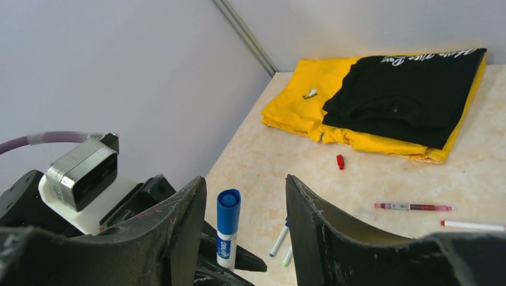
**What depth does the camera see the red cap at (339, 158) at? Round it.**
The distance from the camera to the red cap at (339, 158) is 0.57 m.

**At what distance from the camera does the small blue cap at (229, 196) appear? Round it.**
The range from the camera to the small blue cap at (229, 196) is 0.16 m.

